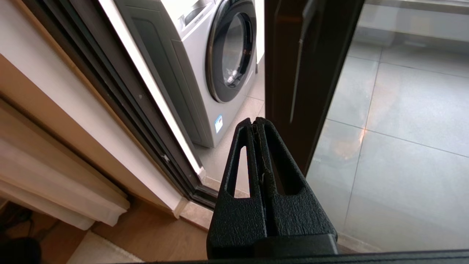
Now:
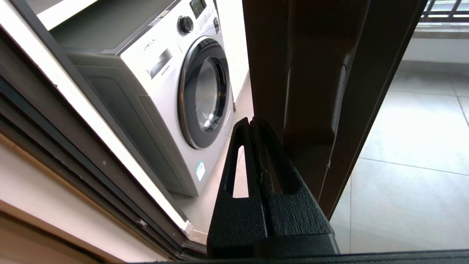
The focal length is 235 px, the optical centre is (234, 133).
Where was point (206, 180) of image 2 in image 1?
[222, 135]
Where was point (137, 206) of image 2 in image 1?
[163, 142]
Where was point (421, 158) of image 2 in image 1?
[434, 139]
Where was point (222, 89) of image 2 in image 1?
[248, 47]
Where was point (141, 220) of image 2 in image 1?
[165, 155]
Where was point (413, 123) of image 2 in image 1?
[434, 105]
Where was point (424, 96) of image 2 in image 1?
[453, 80]
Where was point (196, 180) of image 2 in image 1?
[214, 131]
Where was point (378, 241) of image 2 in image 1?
[375, 208]
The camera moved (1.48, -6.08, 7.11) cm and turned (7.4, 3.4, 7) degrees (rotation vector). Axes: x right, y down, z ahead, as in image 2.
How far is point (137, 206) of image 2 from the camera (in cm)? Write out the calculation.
Same point in image 1: (163, 142)
Lens distortion: small
With the camera's turn undone = (163, 142) rotated by (-7.4, -3.4, -7) degrees = (150, 183)
Parallax in y = 183 − 206 = -23 px
Pixels from centre = 183 − 133 = 50 px
Depth = (focal length × move down − pixels from centre × move ahead) / parallax = (235 × (-6.08) − 50 × 7.11) / (-23) = (-1428.8 − 355.5) / (-23) = -1784.3 / (-23) = 77.6 cm
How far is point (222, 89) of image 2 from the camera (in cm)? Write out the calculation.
Same point in image 1: (248, 47)
Lens distortion: small
With the camera's turn undone = (248, 47) rotated by (-7.4, -3.4, -7) degrees = (225, 80)
Parallax in y = 80 − 89 = -9 px, too small to triangulate
Estimated depth ≈ 121.8 cm
